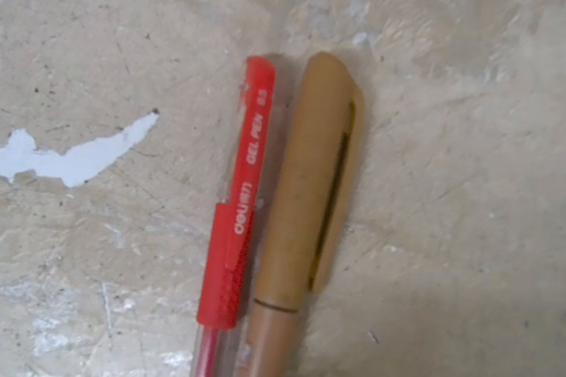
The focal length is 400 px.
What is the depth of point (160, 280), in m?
0.11
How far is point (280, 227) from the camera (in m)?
0.10
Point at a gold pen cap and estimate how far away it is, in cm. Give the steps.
Position in the image: (324, 141)
Endpoints: (286, 309), (342, 63)
Span in the image = √((342 - 286)² + (309 - 63)²) = 252 px
Actual span ≈ 5.6 cm
Depth = focal length × actual span / span in the image = 400 × 5.6 / 252 = 8.9 cm
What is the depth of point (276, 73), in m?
0.11
